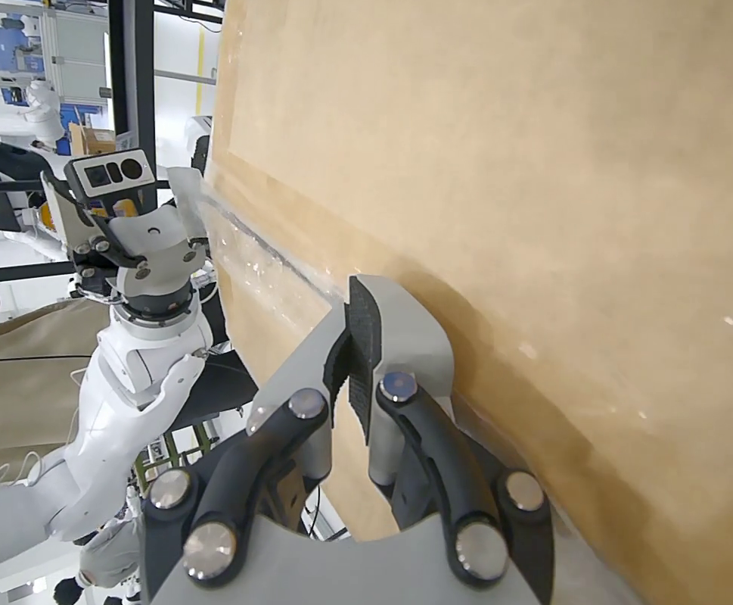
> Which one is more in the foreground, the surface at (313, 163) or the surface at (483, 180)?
The surface at (483, 180)
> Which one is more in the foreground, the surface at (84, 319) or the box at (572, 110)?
The box at (572, 110)
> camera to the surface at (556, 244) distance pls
9.1 centimetres
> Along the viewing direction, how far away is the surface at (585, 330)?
8.8 centimetres
